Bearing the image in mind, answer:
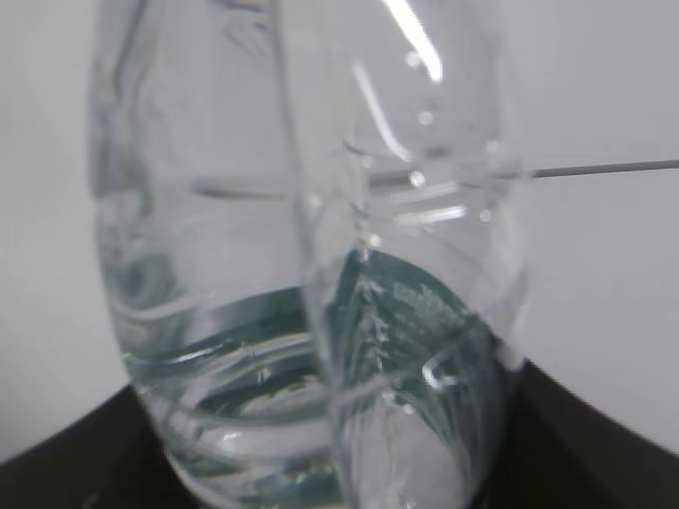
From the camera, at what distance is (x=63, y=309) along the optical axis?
11.19 inches

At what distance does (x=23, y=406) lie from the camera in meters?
0.247

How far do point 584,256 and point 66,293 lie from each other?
0.954ft

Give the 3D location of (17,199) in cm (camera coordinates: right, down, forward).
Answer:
(-15.9, -1.7, 25.7)

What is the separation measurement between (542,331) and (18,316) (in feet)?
0.905

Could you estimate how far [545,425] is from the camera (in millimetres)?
75

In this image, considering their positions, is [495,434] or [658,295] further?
[658,295]

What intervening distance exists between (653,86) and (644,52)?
20 millimetres

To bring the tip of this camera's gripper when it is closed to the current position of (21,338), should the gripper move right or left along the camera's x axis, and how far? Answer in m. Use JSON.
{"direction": "left", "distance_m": 0.152}

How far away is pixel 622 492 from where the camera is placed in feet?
0.190

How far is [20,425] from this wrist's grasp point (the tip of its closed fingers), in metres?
0.202

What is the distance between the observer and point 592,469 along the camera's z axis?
64 millimetres

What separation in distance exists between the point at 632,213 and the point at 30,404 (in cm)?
33.1

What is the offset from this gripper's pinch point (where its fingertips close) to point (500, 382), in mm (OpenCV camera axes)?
(28, -1, -33)

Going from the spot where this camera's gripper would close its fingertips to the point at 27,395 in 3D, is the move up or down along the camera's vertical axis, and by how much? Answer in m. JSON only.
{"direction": "down", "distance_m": 0.051}

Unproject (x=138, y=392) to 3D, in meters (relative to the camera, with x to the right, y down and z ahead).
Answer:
(-0.033, 0.026, 0.086)

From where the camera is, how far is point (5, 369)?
23.8 cm

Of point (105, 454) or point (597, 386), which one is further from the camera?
point (597, 386)

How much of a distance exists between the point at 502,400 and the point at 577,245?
0.798 feet

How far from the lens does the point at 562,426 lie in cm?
7.5

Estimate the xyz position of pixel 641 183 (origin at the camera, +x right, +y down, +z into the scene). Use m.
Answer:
(0.169, -0.029, 0.296)

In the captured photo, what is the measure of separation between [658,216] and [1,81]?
35.1 cm

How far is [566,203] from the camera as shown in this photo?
0.996 ft

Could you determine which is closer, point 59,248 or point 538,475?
point 538,475

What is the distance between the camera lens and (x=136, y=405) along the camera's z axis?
8.2cm
